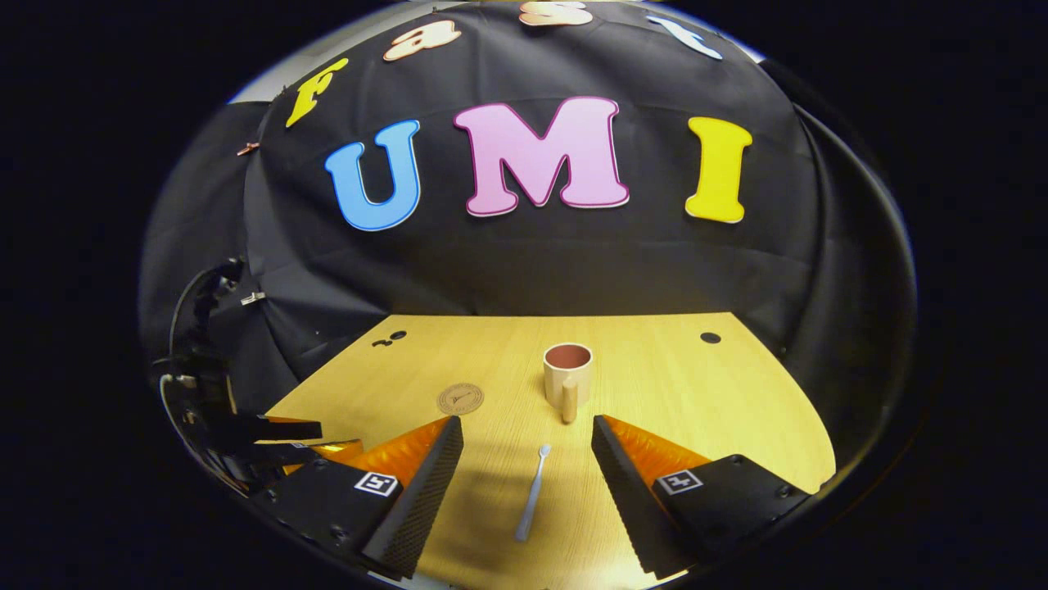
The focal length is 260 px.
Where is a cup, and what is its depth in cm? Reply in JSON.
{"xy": [566, 374], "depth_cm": 35.6}
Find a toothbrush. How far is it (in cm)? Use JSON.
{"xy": [535, 491], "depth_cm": 24.7}
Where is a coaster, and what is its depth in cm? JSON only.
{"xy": [461, 398], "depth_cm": 44.2}
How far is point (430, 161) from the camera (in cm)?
48.1
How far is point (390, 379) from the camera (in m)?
0.51
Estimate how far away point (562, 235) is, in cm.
55.9
